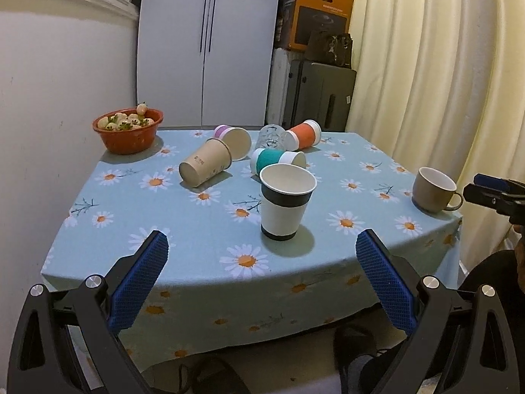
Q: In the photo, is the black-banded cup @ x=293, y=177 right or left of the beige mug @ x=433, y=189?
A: left
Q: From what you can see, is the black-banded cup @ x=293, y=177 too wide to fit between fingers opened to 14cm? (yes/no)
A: no
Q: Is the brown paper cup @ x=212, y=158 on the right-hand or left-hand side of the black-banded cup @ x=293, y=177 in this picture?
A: left
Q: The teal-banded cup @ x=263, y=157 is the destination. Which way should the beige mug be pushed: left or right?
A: left
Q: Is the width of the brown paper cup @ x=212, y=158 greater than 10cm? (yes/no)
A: no
